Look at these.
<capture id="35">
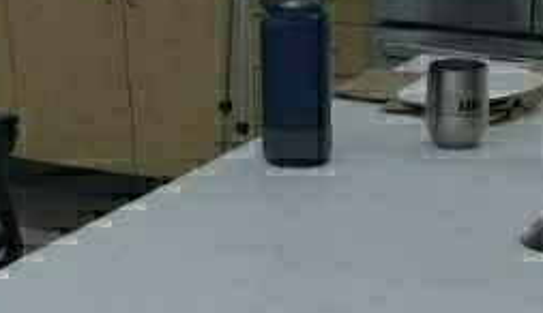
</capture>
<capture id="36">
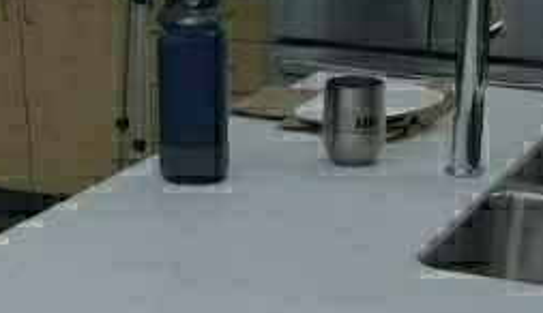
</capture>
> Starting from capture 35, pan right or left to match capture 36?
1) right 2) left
1) right
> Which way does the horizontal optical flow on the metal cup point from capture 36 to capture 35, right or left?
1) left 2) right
2) right
